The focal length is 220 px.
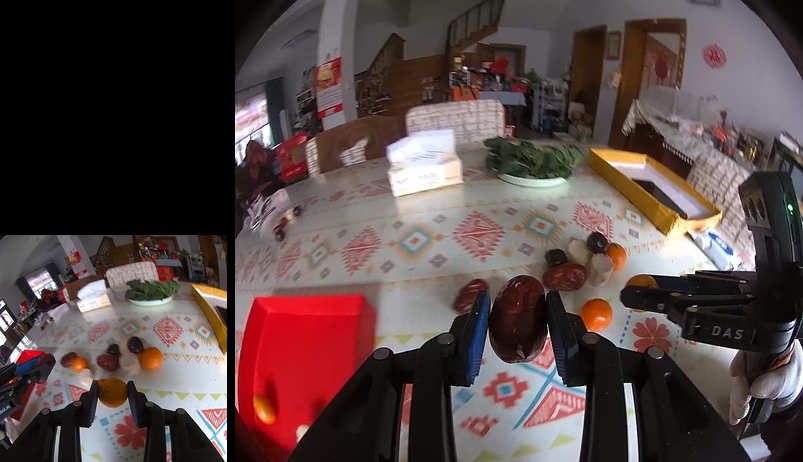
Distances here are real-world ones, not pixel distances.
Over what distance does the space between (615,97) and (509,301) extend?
3.081 metres

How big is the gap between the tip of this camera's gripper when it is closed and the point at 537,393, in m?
0.099

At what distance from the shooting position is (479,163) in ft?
1.635

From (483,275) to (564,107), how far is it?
13.407 feet

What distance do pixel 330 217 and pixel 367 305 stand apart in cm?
28.7

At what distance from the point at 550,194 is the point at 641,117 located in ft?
5.334

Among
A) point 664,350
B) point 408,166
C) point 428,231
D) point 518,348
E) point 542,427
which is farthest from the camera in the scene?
point 408,166

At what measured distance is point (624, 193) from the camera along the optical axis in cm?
41.6

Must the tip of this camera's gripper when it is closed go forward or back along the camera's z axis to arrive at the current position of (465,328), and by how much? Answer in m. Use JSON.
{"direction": "back", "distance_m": 0.050}

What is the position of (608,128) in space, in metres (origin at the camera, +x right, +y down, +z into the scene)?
(1.237, -1.518, 2.515)

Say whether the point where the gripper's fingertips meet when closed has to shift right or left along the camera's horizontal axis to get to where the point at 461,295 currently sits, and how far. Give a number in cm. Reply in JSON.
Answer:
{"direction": "left", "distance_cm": 5.2}

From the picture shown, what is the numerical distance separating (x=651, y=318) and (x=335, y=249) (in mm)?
449

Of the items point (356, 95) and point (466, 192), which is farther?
point (356, 95)

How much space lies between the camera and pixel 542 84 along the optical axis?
3120 mm

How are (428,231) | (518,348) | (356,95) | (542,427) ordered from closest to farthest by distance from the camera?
(518,348), (542,427), (428,231), (356,95)

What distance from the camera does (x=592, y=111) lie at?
2.879 meters

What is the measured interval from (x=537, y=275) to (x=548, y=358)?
3.90 inches

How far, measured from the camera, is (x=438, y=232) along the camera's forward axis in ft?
0.979

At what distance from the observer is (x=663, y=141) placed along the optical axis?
4.036ft

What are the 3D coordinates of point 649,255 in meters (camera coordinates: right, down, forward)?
(0.198, 0.024, 0.286)

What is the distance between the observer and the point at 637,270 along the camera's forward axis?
0.263 metres

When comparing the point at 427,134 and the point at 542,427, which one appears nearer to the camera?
the point at 542,427

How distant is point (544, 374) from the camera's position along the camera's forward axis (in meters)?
0.164

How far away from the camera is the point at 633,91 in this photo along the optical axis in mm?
2019

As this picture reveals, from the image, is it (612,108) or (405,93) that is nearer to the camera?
(612,108)

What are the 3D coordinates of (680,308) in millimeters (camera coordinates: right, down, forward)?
(103, 44, 105)

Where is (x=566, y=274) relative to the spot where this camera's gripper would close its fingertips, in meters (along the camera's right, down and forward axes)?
(0.050, 0.001, 0.088)
